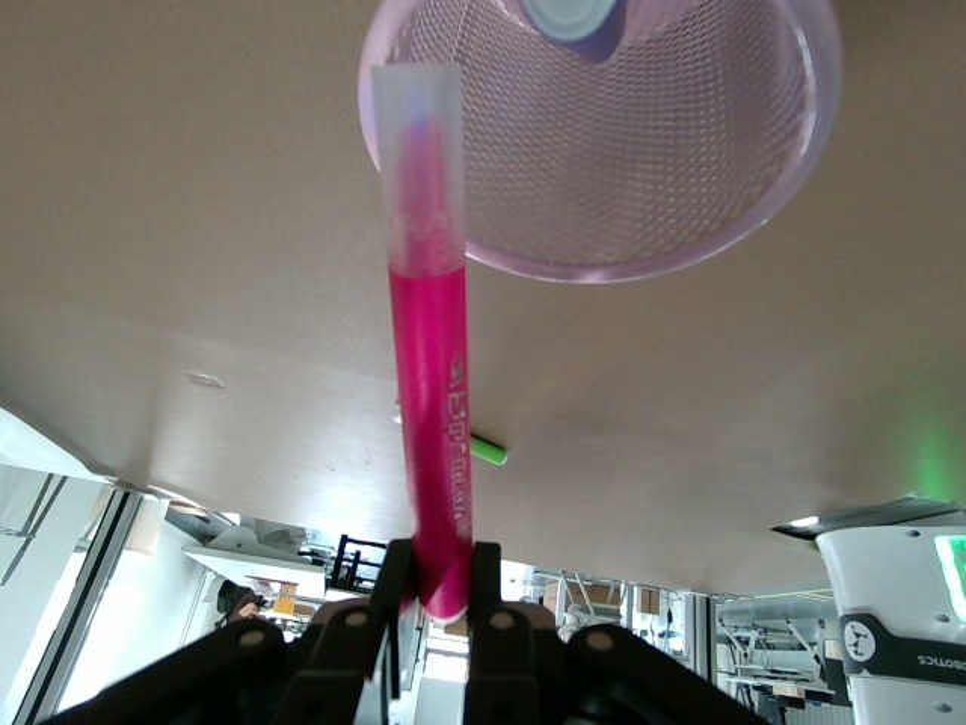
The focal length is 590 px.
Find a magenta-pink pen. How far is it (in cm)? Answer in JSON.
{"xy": [417, 97], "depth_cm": 8.7}
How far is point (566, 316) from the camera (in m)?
0.345
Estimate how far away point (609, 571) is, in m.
1.085
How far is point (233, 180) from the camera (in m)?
0.280
